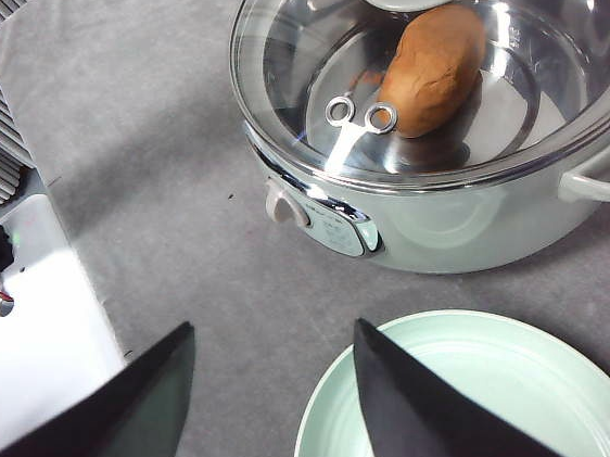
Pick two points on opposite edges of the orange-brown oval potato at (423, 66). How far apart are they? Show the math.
Actual span ≈ 5.4 cm
Opposite edges: (396, 55), (472, 88)
Apparent span = sqrt((472 - 396)^2 + (88 - 55)^2) = 83 px
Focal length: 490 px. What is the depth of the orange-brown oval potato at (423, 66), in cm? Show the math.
Distance from the camera = focal length * actual span / apparent span = 490 * 5.4 / 83 = 31.9 cm
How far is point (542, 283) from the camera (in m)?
0.328
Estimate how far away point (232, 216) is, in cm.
43.1
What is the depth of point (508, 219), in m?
0.261
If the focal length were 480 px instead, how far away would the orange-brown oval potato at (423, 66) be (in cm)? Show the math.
Distance from the camera = focal length * actual span / apparent span = 480 * 5.4 / 83 = 31.2 cm
